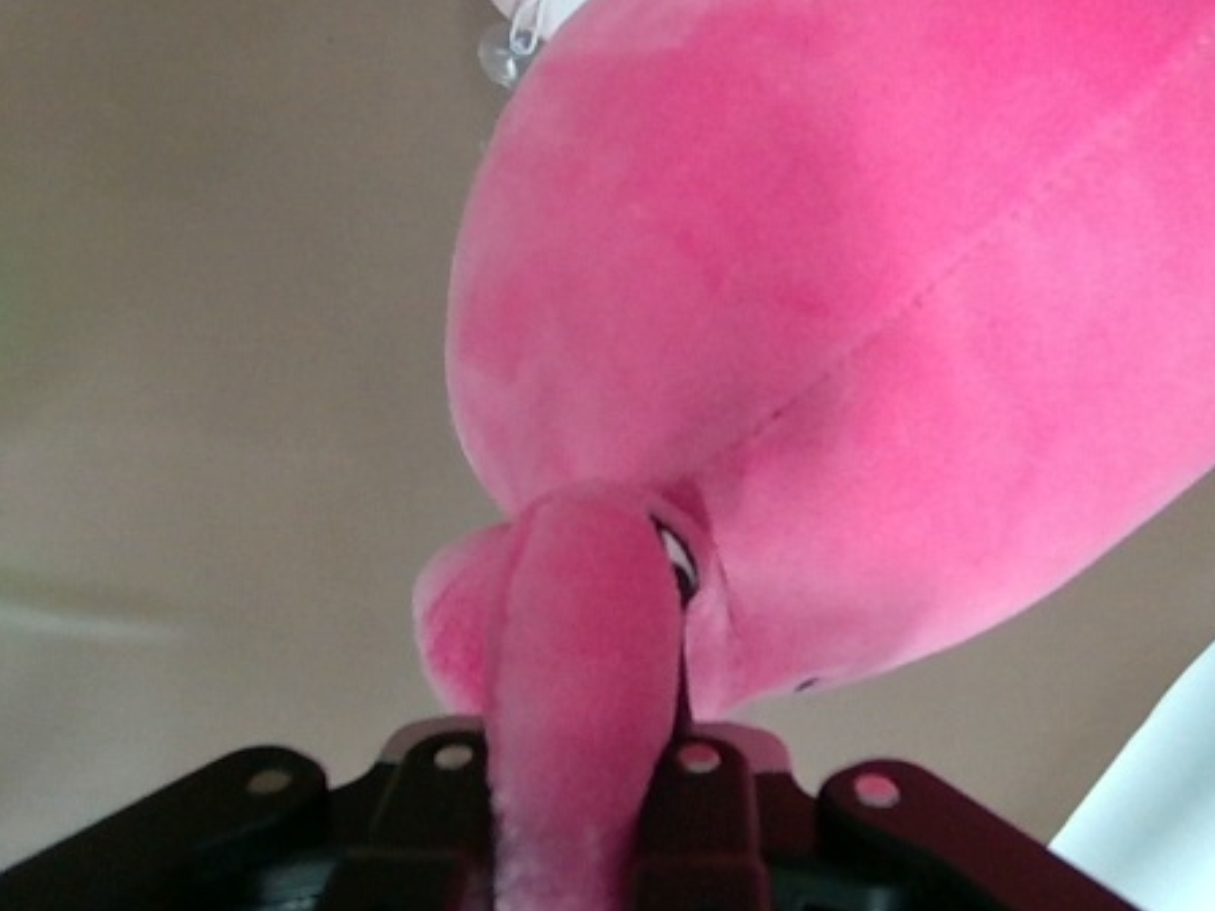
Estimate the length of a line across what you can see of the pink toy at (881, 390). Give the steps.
Real span ≈ 12.9 cm
Edge pixels: (573, 22), (1048, 590)
Span in the image = √((1048 − 573)² + (590 − 22)²) = 740 px
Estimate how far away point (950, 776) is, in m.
0.966
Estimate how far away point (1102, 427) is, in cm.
16.1
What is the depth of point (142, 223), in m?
0.604
